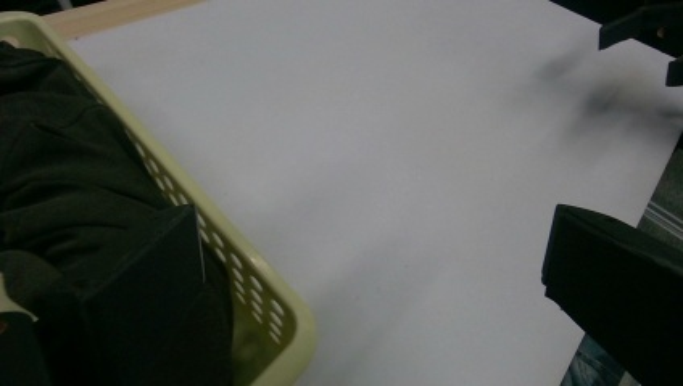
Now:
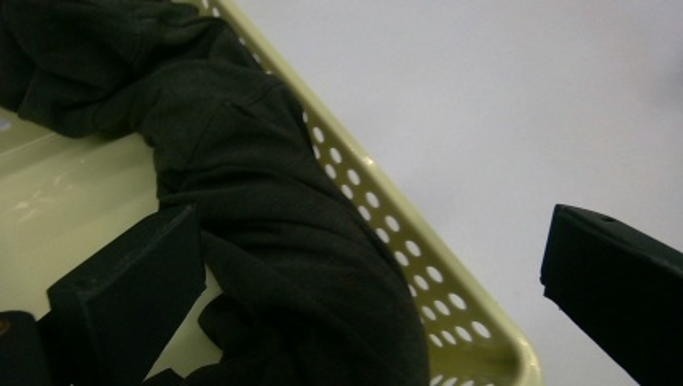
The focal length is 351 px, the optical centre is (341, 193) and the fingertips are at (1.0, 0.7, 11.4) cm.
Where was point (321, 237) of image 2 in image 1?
[114, 235]
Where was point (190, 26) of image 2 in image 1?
[22, 66]
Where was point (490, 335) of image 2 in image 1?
[282, 310]
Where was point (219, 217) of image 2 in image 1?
[26, 232]
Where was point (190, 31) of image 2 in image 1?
[22, 70]
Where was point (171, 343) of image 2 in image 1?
out of view
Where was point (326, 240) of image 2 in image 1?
[117, 236]
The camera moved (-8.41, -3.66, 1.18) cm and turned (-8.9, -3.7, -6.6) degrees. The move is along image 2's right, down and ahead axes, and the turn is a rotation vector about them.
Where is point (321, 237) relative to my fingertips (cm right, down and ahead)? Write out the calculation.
In image 1: (114, 235)
Lens distortion: small
Without the rotation = (114, 235) rotated by (8.9, 3.7, 6.6) degrees = (145, 156)
Shift in x = 145 − 321 = -176 px
Pixels from centre = 145 − 341 = -196 px
Depth = (focal length × move right − pixels from centre × move ahead) ÷ shift = (351 × (-8.41) − (-196) × 1.18) ÷ (-176) = (-2951.91 − (-231.28)) ÷ (-176) = -2720.63 ÷ (-176) = 15.5 cm
Right of the camera = (x − centre x) × depth ÷ focal length = (321 − 341) × 15.5 ÷ 351 = -0.9 cm
Down from the camera = (y − centre y) × depth ÷ focal length = (237 − 193) × 15.5 ÷ 351 = 1.9 cm
Offset = (right, down, depth) − fingertips = (-0.9, 1.9, 15.5) − (1.0, 0.7, 11.4) = (-1.9, 1.2, 4.1) cm
If I closed now, would that point be between the fingertips? no
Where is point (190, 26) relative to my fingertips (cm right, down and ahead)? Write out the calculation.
In image 1: (22, 66)
Lens distortion: small
Without the rotation = (22, 66) rotated by (8.9, 3.7, 6.6) degrees = (58, -27)
Shift in x = 58 − 190 = -132 px
Pixels from centre = 58 − 341 = -283 px
Depth = (focal length × move right − pixels from centre × move ahead) ÷ shift = (351 × (-8.41) − (-283) × 1.18) ÷ (-132) = (-2951.91 − (-333.94)) ÷ (-132) = -2617.97 ÷ (-132) = 19.8 cm
Right of the camera = (x − centre x) × depth ÷ focal length = (190 − 341) × 19.8 ÷ 351 = -8.5 cm
Down from the camera = (y − centre y) × depth ÷ focal length = (26 − 193) × 19.8 ÷ 351 = -9.4 cm
Offset = (right, down, depth) − fingertips = (-8.5, -9.4, 19.8) − (1.0, 0.7, 11.4) = (-9.5, -10.1, 8.4) cm
If I closed now, would that point be between the fingertips? no
